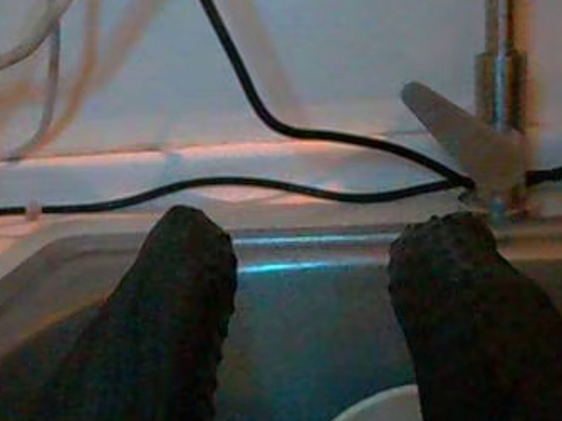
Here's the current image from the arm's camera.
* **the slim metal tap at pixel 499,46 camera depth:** 34cm
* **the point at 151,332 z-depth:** 7cm
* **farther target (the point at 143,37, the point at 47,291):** the point at 143,37
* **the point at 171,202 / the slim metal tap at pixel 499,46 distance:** 23cm
